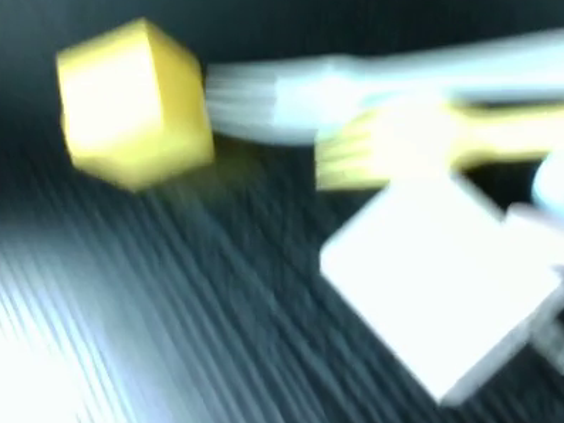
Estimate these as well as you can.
Estimate the camera's range to the white block located at x=441, y=280. Use centimetres.
Its depth is about 23.5 cm.
Work out how far point x=398, y=348 is from the white block located at x=441, y=280. Use centimetres.
Best guess: 2.2 cm.
Report the depth value at point x=377, y=358. Use centimetres.
26.1 cm or so.
How far does point x=507, y=278 sit from point x=377, y=358? Use centimetres.
Roughly 5.2 cm.
Depth of point x=362, y=185 from the viewer? Use centimetres.
28.1 cm from the camera.
Please give distance of point x=378, y=284 from point x=362, y=185. Use centimetres.
Straight line: 4.8 cm.
Quick one: depth of point x=290, y=369? Use centimetres.
27.0 cm from the camera.
